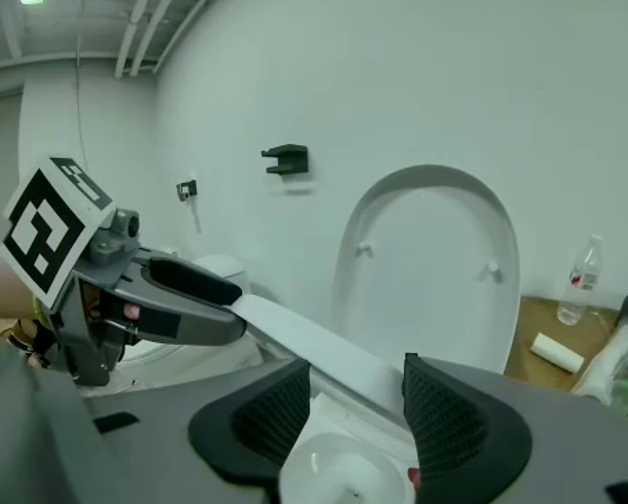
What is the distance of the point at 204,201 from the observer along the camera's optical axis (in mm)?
1414

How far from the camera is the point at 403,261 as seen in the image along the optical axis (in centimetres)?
38.2

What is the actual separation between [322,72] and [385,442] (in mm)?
1092

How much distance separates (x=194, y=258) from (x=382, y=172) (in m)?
1.777

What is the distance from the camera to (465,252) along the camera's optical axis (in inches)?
11.70

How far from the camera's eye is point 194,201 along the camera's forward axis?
4.998 feet

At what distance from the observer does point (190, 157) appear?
141.0 centimetres

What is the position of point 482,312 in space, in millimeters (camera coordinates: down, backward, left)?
(105, -277, -284)

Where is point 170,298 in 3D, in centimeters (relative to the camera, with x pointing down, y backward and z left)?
(3.1, -13.3, 10.0)

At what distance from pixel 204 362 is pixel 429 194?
3.757 feet

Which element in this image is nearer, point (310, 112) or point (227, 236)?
point (310, 112)

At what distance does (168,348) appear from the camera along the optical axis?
2.429ft

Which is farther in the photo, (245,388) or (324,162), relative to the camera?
(324,162)

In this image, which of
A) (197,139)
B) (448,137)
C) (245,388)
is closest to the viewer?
(245,388)

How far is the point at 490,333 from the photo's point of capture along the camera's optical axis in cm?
26.2

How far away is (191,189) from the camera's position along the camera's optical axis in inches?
57.45

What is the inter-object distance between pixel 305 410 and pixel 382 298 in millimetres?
358

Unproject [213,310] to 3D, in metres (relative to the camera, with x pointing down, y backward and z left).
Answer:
(0.042, -0.146, 0.074)

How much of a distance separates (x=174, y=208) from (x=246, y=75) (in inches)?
56.25

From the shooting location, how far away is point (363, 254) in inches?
17.51

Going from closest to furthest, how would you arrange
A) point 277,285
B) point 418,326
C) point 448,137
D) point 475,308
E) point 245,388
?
point 245,388, point 475,308, point 418,326, point 448,137, point 277,285

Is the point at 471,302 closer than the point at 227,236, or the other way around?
the point at 471,302

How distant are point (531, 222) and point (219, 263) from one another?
118.5 cm
